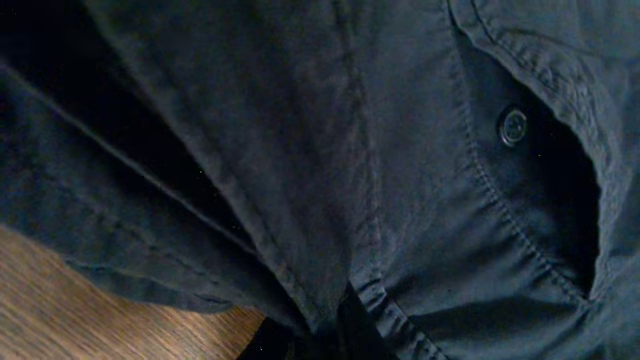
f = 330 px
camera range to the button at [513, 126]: 128mm
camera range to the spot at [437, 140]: 116mm
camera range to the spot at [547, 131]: 135mm
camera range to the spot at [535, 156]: 135mm
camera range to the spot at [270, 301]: 82mm
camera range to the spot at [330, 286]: 89mm
